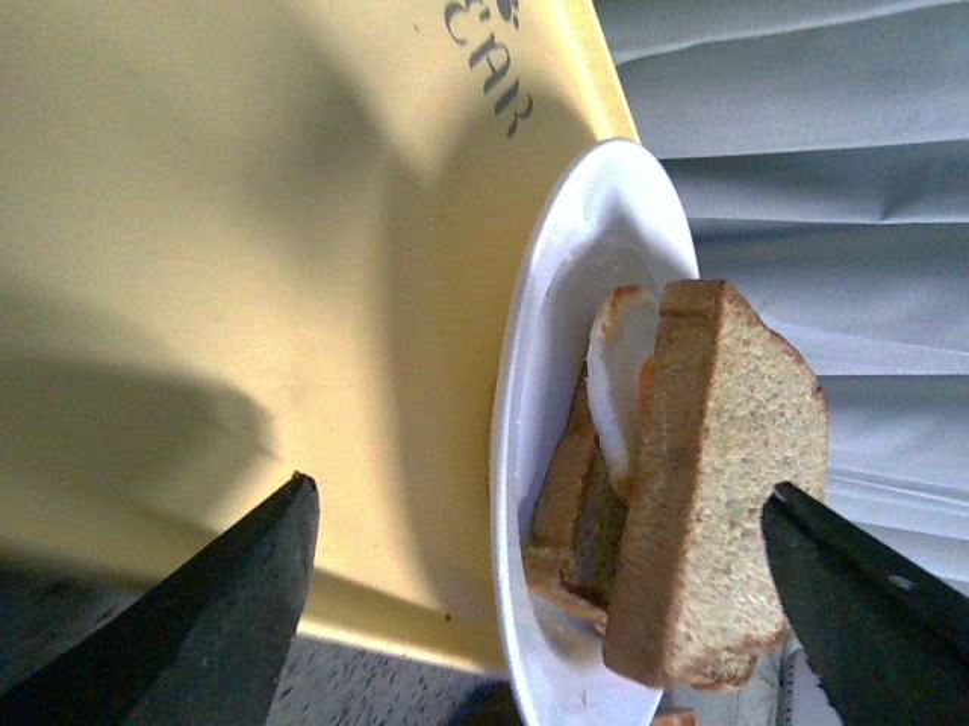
With respect to the gripper tips, the lateral displacement of the fried egg at (x=623, y=377) is 35 mm to the right.
From the lens, the fried egg at (x=623, y=377) is about 190 mm away.
